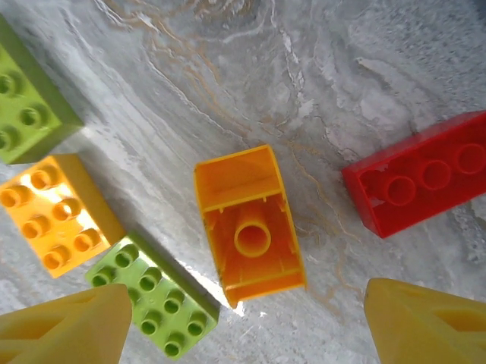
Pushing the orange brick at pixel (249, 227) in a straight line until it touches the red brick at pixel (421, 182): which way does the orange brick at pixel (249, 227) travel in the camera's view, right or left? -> right
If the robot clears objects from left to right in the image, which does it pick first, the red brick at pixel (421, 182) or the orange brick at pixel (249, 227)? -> the orange brick
